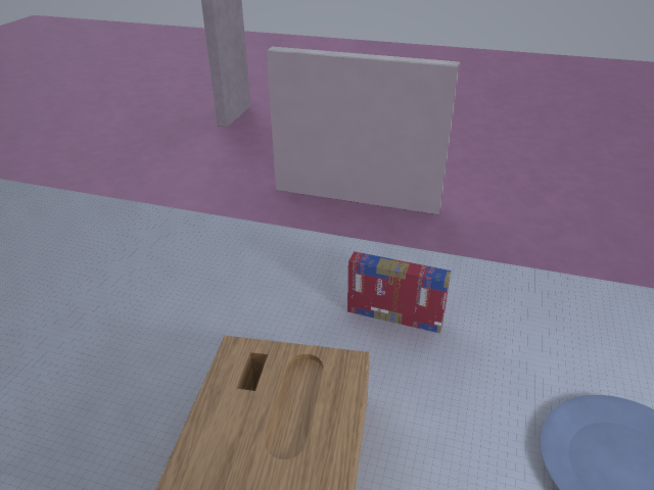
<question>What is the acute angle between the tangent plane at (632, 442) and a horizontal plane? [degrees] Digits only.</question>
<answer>0</answer>
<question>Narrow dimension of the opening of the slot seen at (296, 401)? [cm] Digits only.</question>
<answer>4</answer>
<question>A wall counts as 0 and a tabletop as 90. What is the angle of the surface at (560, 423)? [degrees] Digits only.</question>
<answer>70</answer>
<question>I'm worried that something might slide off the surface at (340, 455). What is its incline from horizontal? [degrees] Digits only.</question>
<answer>0</answer>
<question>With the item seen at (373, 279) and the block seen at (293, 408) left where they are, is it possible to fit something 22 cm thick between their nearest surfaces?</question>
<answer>No.</answer>
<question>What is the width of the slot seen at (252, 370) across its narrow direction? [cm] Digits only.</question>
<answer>2</answer>
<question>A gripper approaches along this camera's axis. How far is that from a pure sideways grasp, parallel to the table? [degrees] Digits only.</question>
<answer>35</answer>
